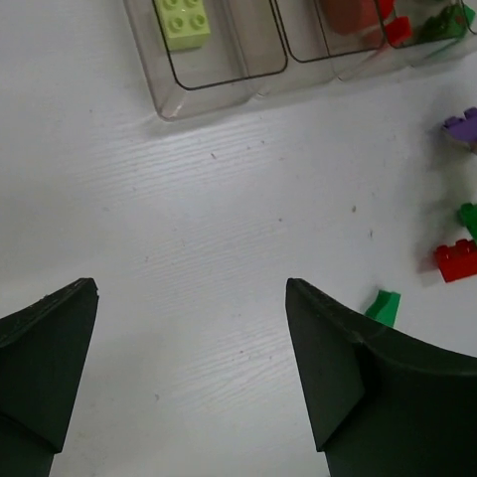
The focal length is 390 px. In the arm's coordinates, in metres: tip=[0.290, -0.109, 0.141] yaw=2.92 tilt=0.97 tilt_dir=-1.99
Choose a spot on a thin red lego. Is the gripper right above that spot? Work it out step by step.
Thin red lego: at (462, 260)
Spot straight below the gripper: (145, 277)
Offset right in the picture: about 0.258 m
Offset up in the picture: about 0.010 m
Picture right, in the arm's axes = (cos(yaw), sin(yaw)) = (cos(2.92), sin(2.92)) = (-0.976, 0.220)
Picture up, in the arm's axes = (-sin(yaw), cos(yaw)) = (-0.220, -0.976)
Move = offset right * picture right + offset up * picture up = 0.258 * (-0.976, 0.220) + 0.010 * (-0.220, -0.976) = (-0.254, 0.047) m
New position = tip + move = (0.290, -0.109) + (-0.254, 0.047) = (0.036, -0.062) m
Distance to move = sqrt((-0.254)^2 + 0.047^2) = 0.258 m
Lined up (within 0.02 m)? 0.258 >= 0.02, so no
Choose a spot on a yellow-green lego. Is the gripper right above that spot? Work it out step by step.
Yellow-green lego: at (184, 17)
Spot straight below the gripper: (145, 277)
Offset right in the picture: about 0.023 m
Offset up in the picture: about 0.180 m
Picture right, in the arm's axes = (cos(yaw), sin(yaw)) = (cos(2.92), sin(2.92)) = (-0.976, 0.220)
Picture up, in the arm's axes = (-sin(yaw), cos(yaw)) = (-0.220, -0.976)
Move = offset right * picture right + offset up * picture up = 0.023 * (-0.976, 0.220) + 0.180 * (-0.220, -0.976) = (-0.062, -0.171) m
New position = tip + move = (0.290, -0.109) + (-0.062, -0.171) = (0.228, -0.280) m
Distance to move = sqrt((-0.062)^2 + (-0.171)^2) = 0.182 m
Lined up (within 0.02 m)? 0.182 >= 0.02, so no
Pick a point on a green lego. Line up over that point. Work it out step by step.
Green lego: at (383, 310)
Spot straight below the gripper: (145, 277)
Offset right in the picture: about 0.197 m
Offset up in the picture: about -0.031 m
Picture right, in the arm's axes = (cos(yaw), sin(yaw)) = (cos(2.92), sin(2.92)) = (-0.976, 0.220)
Picture up, in the arm's axes = (-sin(yaw), cos(yaw)) = (-0.220, -0.976)
Move = offset right * picture right + offset up * picture up = 0.197 * (-0.976, 0.220) + (-0.031) * (-0.220, -0.976) = (-0.185, 0.074) m
New position = tip + move = (0.290, -0.109) + (-0.185, 0.074) = (0.105, -0.035) m
Distance to move = sqrt((-0.185)^2 + 0.074^2) = 0.199 m
Lined up already (within 0.02 m)? 0.199 >= 0.02, so no
